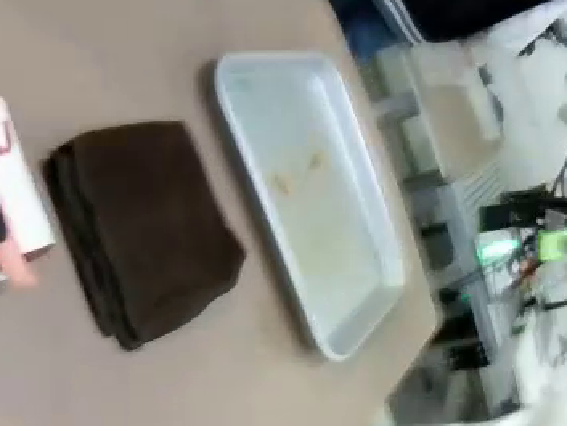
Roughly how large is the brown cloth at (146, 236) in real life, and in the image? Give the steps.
True size ~ 17.5 cm
Opposite edges: (97, 131), (187, 322)
Size in pixels = sqrt((187 - 97)**2 + (322 - 131)**2) = 211 px
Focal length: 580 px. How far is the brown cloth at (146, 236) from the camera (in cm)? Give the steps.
Depth = focal length * true size / size in pixels = 580 * 17.5 / 211 = 48.1 cm
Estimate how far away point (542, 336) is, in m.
2.307
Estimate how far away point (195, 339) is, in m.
0.509
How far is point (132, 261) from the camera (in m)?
0.461
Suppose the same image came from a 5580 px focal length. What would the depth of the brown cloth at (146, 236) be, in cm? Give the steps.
Depth = focal length * true size / size in pixels = 5580 * 17.5 / 211 = 462.8 cm
